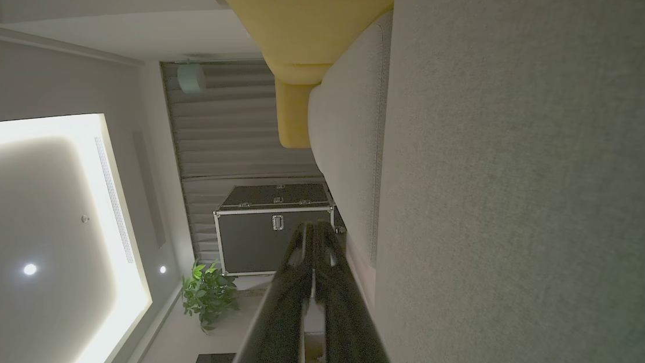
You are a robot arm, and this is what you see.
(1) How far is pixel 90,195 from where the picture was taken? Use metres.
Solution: 2.545 metres
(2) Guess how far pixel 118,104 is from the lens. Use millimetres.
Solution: 2966 millimetres
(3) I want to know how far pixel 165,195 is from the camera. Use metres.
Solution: 3.720 metres
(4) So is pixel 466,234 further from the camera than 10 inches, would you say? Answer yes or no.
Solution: no
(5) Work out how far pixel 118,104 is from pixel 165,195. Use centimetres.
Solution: 125.8 centimetres
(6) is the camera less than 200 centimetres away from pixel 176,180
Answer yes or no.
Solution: no
